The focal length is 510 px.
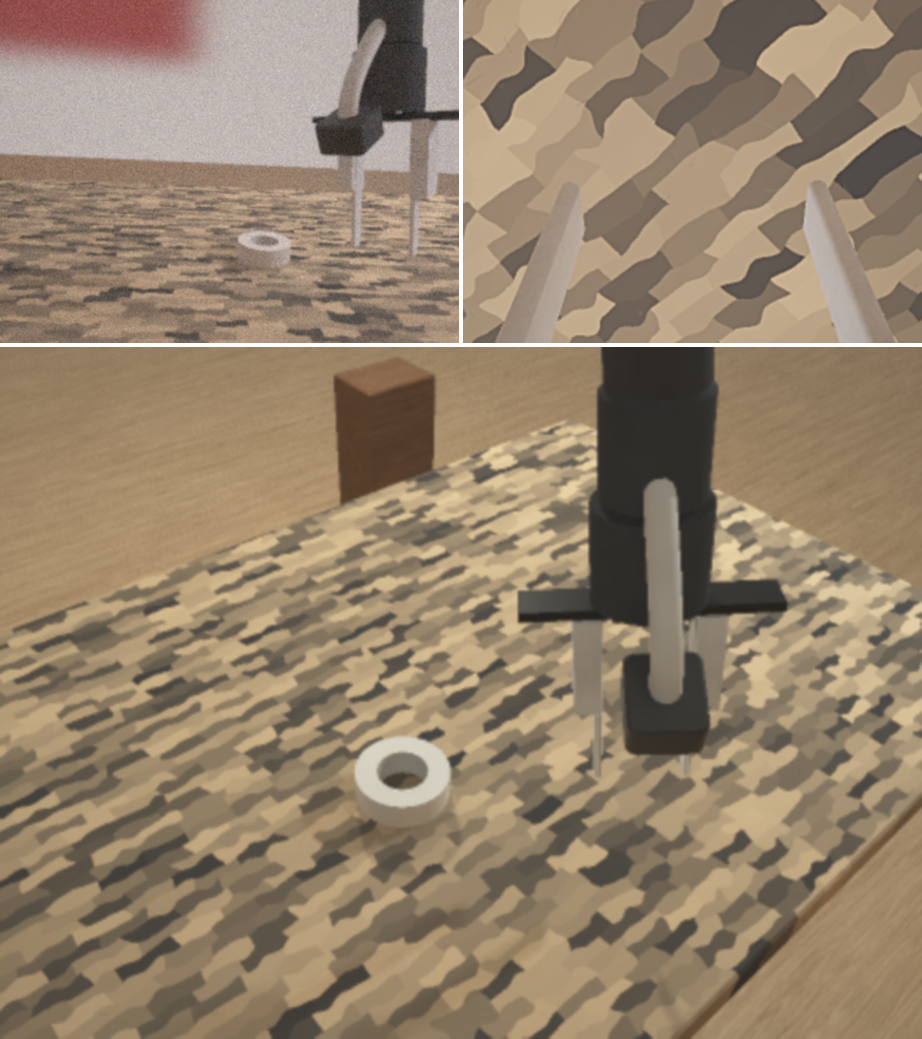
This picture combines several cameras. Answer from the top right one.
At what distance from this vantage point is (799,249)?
17.3 centimetres

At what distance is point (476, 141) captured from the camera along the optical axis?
17.1cm

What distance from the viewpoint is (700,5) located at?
0.462ft

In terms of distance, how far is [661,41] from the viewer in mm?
147

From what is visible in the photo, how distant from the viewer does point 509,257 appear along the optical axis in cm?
19.1
